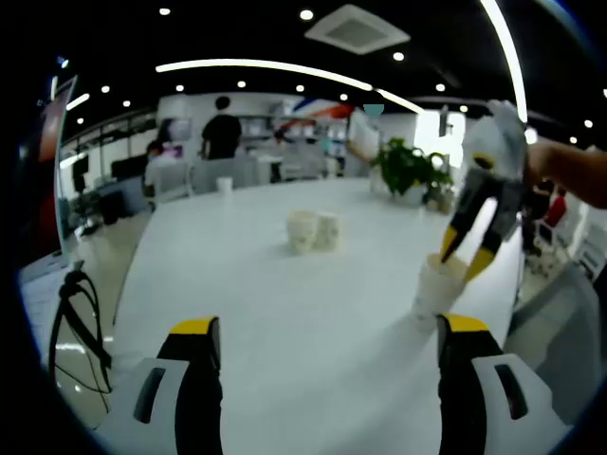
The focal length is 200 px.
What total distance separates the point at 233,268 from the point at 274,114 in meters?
5.38

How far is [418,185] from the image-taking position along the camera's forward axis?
817mm

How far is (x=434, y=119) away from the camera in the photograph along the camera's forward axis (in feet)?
15.22

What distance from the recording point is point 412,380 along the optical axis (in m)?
0.18

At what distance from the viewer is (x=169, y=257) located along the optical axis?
0.39 m

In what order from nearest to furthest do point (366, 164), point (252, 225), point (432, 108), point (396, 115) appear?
point (252, 225)
point (366, 164)
point (432, 108)
point (396, 115)

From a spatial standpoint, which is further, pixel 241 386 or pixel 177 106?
pixel 177 106

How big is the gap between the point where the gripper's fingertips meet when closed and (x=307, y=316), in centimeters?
18.5

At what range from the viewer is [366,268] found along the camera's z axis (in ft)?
1.36

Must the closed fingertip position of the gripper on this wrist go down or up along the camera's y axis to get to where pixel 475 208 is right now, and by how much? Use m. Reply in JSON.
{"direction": "up", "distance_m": 0.081}

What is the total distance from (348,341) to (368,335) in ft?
0.10

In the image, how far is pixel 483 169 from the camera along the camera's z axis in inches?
7.22

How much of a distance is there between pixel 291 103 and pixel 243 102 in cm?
137.5

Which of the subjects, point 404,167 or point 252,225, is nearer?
point 252,225

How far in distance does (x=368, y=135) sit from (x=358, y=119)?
0.15m

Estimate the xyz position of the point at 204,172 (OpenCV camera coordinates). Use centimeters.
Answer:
(-76.9, -38.0, 109.2)

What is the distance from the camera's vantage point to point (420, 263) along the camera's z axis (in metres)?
0.44

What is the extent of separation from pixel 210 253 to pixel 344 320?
1.140ft

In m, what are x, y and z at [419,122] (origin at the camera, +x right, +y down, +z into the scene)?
(2.917, -3.353, 5.038)

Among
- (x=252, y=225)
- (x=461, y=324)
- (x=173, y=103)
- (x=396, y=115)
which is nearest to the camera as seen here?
(x=461, y=324)

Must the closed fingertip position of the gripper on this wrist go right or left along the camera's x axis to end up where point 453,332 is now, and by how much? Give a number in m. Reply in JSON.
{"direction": "right", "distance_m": 0.066}

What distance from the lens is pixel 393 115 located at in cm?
572.8

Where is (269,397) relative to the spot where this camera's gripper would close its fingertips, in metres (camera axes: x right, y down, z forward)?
(-0.058, 0.134, 0.039)

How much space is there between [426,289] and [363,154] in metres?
1.49

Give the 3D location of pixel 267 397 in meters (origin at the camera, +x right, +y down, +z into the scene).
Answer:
(-0.063, 0.185, 0.163)

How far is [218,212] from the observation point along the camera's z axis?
68.4cm
